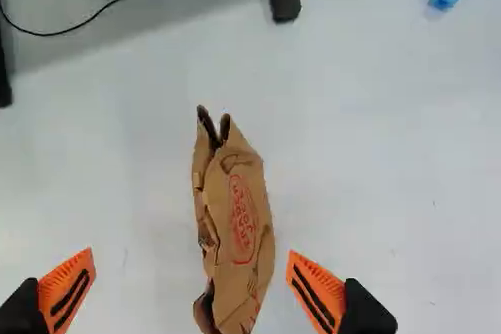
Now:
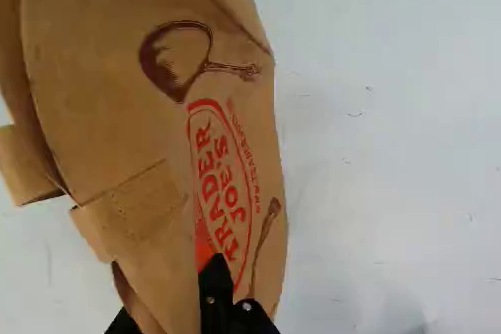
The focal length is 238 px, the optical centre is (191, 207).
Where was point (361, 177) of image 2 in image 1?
[315, 221]
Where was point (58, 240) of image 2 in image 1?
[134, 245]
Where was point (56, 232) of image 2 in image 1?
[134, 240]
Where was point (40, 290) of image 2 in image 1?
[115, 278]
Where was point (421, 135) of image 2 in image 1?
[348, 200]
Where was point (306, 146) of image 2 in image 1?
[281, 202]
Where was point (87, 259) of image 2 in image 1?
[149, 259]
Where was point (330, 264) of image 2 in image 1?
hidden
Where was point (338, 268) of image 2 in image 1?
hidden
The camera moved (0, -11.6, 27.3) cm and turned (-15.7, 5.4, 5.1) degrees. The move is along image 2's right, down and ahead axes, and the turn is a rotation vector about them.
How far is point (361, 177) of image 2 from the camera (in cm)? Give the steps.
Match in image 1: (315, 221)
Lens distortion: small
Corrected for the turn = (315, 221) rotated by (15.7, -5.4, -5.1) degrees = (288, 146)
Disparity in x = 288 - 361 = -73 px
Pixels from centre = 288 - 191 = 97 px
Depth = (focal length * move right - pixels from centre * move ahead) / disparity = (238 * 0 - 97 * 27.3) / (-73) = (0 - 2648.1) / (-73) = -2648.1 / (-73) = 36.3 cm
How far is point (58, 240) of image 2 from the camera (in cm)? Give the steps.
Match in image 1: (134, 245)
Lens distortion: small
Corrected for the turn = (134, 245) rotated by (15.7, -5.4, -5.1) degrees = (111, 186)
Disparity in y = 186 - 240 = -54 px
Pixels from centre = 186 - 207 = -21 px
Depth = (focal length * move down - pixels from centre * move ahead) / disparity = (238 * (-11.6) - (-21) * 27.3) / (-54) = (-2760.8 - (-573.3)) / (-54) = -2187.5 / (-54) = 40.5 cm
